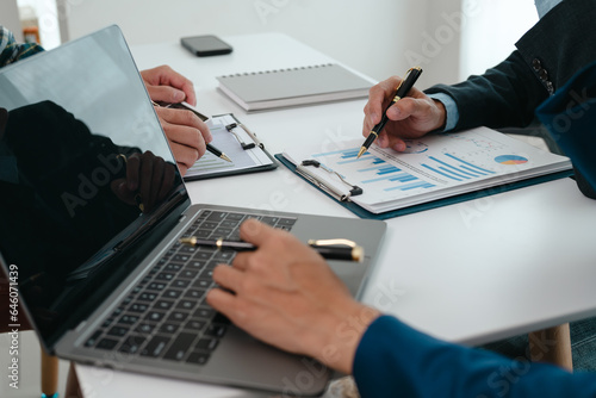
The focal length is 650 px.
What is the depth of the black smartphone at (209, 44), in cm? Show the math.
Edge pixels: (183, 48), (228, 43)
True size parallel to the image plane: about 12.6 cm
Size in pixels = sqrt((228 - 183)^2 + (48 - 43)^2) = 45 px
Depth = focal length * true size / size in pixels = 650 * 12.6 / 45 = 182.0 cm
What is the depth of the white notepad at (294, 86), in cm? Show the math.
Edge pixels: (225, 94), (367, 79)
True size parallel to the image plane: about 31.8 cm
Size in pixels = sqrt((367 - 225)^2 + (94 - 79)^2) = 143 px
Depth = focal length * true size / size in pixels = 650 * 31.8 / 143 = 144.5 cm
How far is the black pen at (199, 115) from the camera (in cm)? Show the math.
Edge pixels: (160, 101), (231, 161)
True size parallel to the image plane: about 17.4 cm
Size in pixels = sqrt((231 - 160)^2 + (161 - 101)^2) = 93 px
Depth = focal length * true size / size in pixels = 650 * 17.4 / 93 = 121.6 cm
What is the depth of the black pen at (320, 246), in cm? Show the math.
Edge pixels: (179, 240), (363, 251)
True size parallel to the image plane: about 19.8 cm
Size in pixels = sqrt((363 - 179)^2 + (251 - 240)^2) = 184 px
Depth = focal length * true size / size in pixels = 650 * 19.8 / 184 = 69.9 cm
